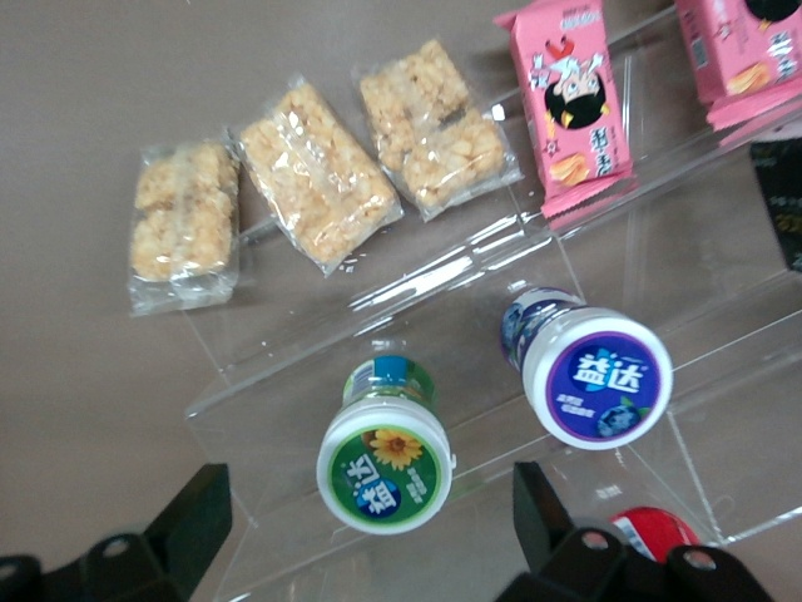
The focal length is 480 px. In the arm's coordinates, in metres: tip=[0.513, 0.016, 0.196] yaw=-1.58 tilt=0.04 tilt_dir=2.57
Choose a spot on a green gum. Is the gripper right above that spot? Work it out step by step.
Green gum: at (385, 460)
Going straight down, the gripper lands at: (383, 425)
Offset right in the image ~ 0.000 m
Offset up in the image ~ -0.015 m
Image right, in the arm's axes = (cos(yaw), sin(yaw)) = (cos(-1.58), sin(-1.58)) = (-0.009, -1.000)
Image up, in the arm's axes = (-sin(yaw), cos(yaw)) = (1.000, -0.009)
Move = offset right * image right + offset up * image up = 0.000 * (-0.009, -1.000) + (-0.015) * (1.000, -0.009) = (-0.015, 0.000) m
New position = tip + move = (0.513, 0.016) + (-0.015, 0.000) = (0.498, 0.016) m
Distance to move = sqrt((-0.015)**2 + 0.000**2) = 0.015 m
Lined up (within 0.02 m)? 0.015 < 0.02, so yes
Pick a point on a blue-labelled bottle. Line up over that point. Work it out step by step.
Blue-labelled bottle: at (599, 380)
Going straight down, the gripper lands at: (383, 425)
Offset right in the image ~ 0.083 m
Offset up in the image ~ 0.017 m
Image right, in the arm's axes = (cos(yaw), sin(yaw)) = (cos(-1.58), sin(-1.58)) = (-0.009, -1.000)
Image up, in the arm's axes = (-sin(yaw), cos(yaw)) = (1.000, -0.009)
Move = offset right * image right + offset up * image up = 0.083 * (-0.009, -1.000) + 0.017 * (1.000, -0.009) = (0.016, -0.083) m
New position = tip + move = (0.513, 0.016) + (0.016, -0.083) = (0.529, -0.067) m
Distance to move = sqrt(0.016**2 + (-0.083)**2) = 0.085 m
Lined up already (within 0.02 m)? 0.085 >= 0.02, so no
